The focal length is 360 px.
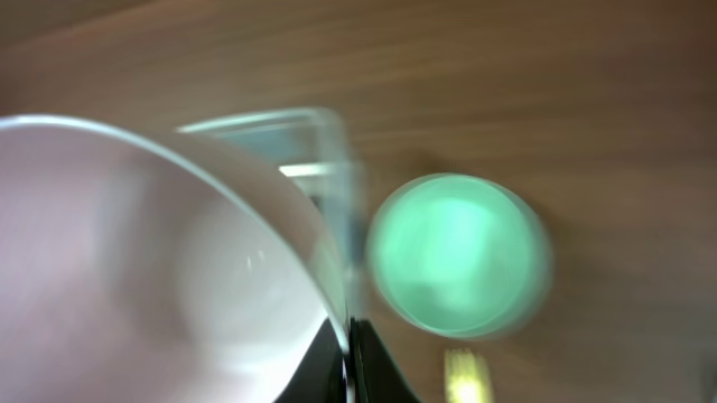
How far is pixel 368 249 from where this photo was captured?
34.3cm

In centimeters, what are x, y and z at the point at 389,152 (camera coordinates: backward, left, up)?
(-35.2, -3.3, 4.6)

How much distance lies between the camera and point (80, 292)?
148mm

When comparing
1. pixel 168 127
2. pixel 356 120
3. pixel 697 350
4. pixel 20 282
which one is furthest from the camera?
pixel 168 127

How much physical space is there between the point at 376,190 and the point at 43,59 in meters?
0.56

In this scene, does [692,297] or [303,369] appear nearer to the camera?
[303,369]

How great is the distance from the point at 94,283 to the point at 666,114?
15.64 inches

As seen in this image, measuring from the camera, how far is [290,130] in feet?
1.28

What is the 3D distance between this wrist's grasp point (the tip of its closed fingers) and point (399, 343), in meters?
0.25

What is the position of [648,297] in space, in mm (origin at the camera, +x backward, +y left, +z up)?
(-272, -221, -73)

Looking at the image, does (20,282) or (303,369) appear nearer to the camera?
(303,369)

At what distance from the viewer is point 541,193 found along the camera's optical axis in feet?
1.00

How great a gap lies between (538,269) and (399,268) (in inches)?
4.51

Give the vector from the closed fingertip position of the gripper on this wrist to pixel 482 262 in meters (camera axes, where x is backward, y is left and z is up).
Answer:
(-0.216, -0.109, -0.019)

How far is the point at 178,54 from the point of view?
0.46m

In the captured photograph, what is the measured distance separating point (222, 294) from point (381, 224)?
0.647ft

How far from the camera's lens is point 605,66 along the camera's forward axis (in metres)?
0.31

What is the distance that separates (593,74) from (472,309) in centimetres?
22.7

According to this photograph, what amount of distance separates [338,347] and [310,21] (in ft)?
1.33

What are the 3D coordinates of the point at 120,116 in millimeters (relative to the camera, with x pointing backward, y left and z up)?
(-471, 307, 109)

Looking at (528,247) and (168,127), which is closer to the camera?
(528,247)

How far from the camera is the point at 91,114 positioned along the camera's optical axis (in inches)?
19.28

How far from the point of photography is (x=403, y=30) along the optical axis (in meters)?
0.37

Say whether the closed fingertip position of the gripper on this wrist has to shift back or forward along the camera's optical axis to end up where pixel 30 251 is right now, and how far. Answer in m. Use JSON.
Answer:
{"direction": "forward", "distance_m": 0.039}

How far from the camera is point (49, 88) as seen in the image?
52.4cm

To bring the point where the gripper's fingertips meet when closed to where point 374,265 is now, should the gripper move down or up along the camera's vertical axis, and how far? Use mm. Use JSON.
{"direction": "down", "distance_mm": 26}

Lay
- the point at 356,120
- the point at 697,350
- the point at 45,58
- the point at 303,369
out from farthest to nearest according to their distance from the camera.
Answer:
the point at 45,58 → the point at 356,120 → the point at 697,350 → the point at 303,369
